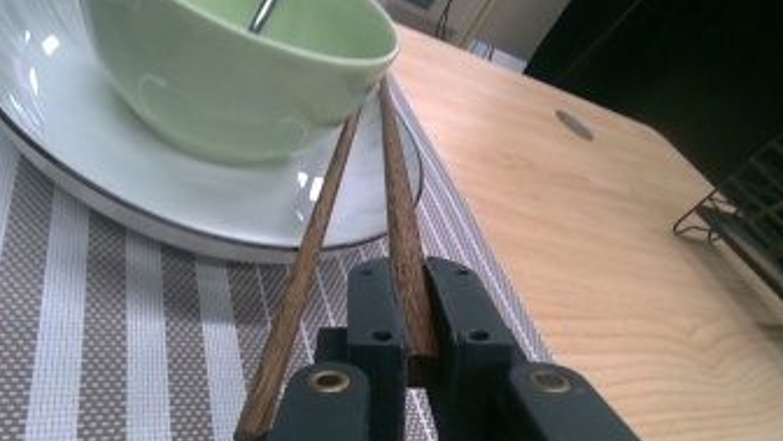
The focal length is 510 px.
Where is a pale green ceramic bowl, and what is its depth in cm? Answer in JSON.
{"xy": [238, 92], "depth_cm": 16.2}
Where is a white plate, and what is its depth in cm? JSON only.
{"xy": [227, 211], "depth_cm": 19.3}
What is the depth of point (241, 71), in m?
0.15
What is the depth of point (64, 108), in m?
0.19
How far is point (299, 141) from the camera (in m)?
0.20
